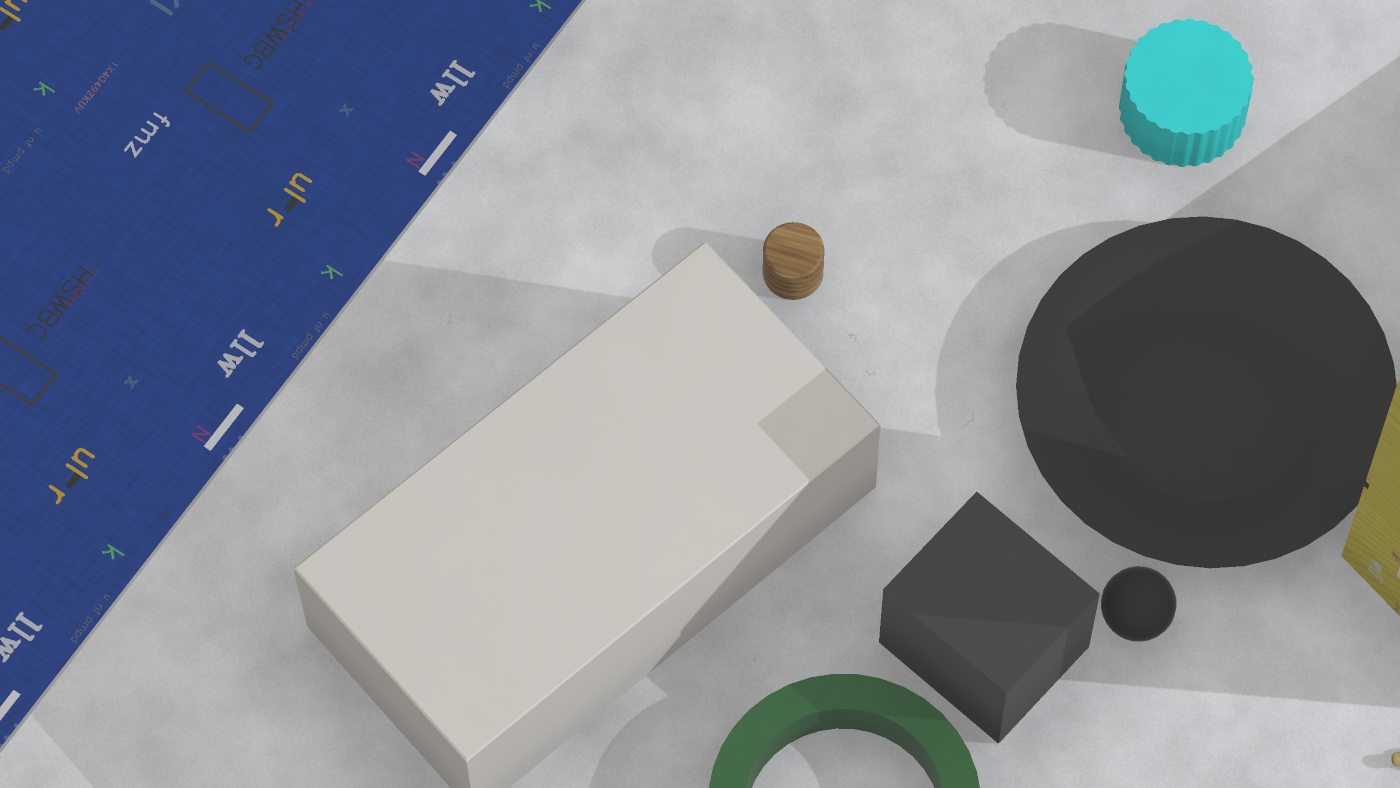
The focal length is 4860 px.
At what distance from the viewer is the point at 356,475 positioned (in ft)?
6.35

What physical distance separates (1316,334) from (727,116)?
257mm

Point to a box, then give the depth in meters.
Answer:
[590,525], 1.853 meters

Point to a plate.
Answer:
[1205, 391]

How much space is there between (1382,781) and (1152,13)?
0.34 meters

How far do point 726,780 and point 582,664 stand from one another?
76mm

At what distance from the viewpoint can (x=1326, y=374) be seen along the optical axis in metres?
1.94

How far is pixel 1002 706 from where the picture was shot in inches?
72.82

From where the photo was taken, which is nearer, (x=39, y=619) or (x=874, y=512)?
(x=874, y=512)

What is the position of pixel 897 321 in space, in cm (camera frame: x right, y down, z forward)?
(8.0, -2.9, 195.8)

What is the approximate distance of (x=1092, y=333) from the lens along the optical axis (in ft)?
6.38

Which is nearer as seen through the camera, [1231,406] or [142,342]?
[1231,406]

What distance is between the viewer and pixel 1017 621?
1845 mm

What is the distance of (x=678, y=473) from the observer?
186.1cm

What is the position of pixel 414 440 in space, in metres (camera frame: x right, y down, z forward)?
(-0.114, 0.019, 1.940)

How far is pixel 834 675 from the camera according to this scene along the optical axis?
1.88 meters

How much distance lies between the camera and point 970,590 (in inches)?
72.82

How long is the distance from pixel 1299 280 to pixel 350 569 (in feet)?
1.32

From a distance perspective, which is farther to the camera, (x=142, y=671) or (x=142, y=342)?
(x=142, y=342)
